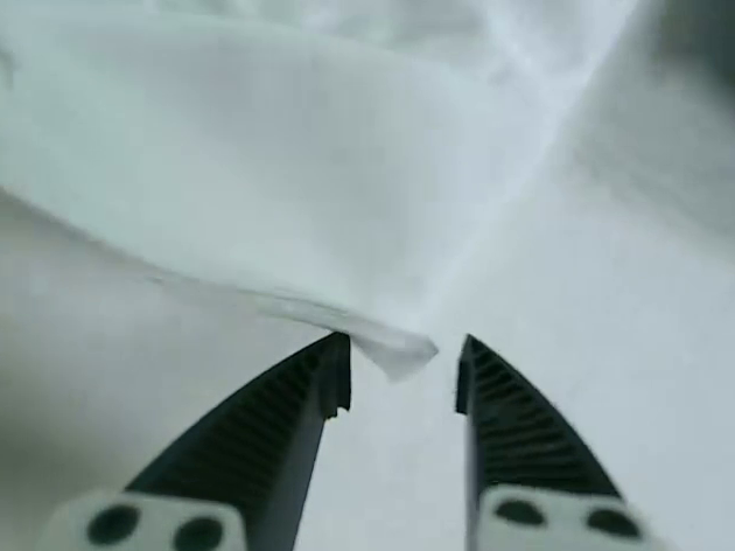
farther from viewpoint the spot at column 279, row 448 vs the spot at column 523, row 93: spot at column 523, row 93
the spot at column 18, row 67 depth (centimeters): 14.4
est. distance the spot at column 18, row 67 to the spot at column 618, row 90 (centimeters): 17.0
